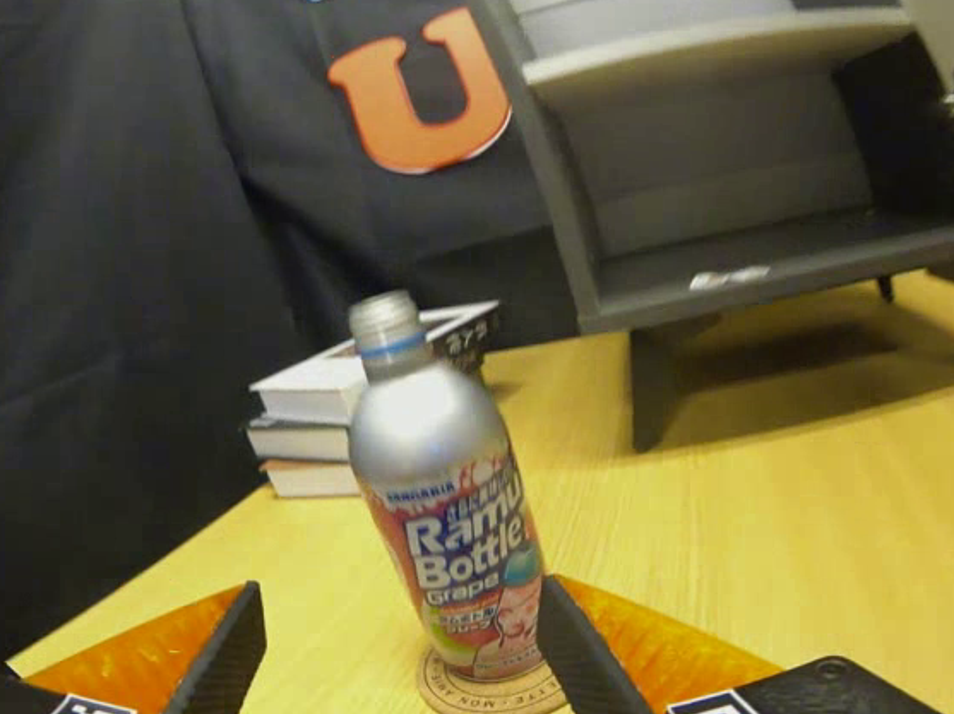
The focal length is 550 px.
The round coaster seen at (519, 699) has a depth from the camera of 20.7 cm.
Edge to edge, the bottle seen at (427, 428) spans 5.8 cm.
